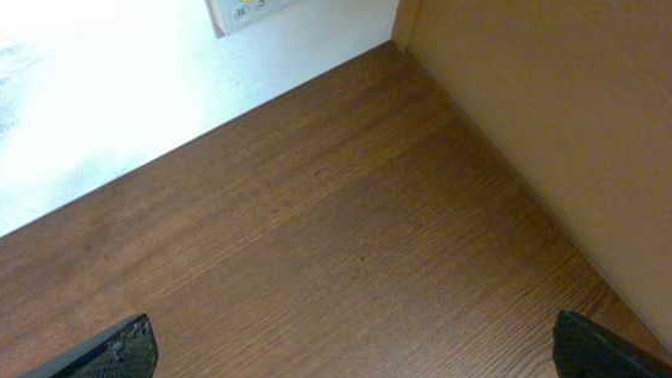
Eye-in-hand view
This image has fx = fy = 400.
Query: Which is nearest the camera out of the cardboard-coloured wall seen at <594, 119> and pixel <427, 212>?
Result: The cardboard-coloured wall seen at <594, 119>
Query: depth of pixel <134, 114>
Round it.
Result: ~15 in
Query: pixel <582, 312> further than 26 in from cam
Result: Nope
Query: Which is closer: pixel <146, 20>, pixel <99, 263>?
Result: Pixel <146, 20>
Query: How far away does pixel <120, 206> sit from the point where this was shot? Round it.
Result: ~17 in
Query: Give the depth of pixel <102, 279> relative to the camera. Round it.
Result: ~16 in
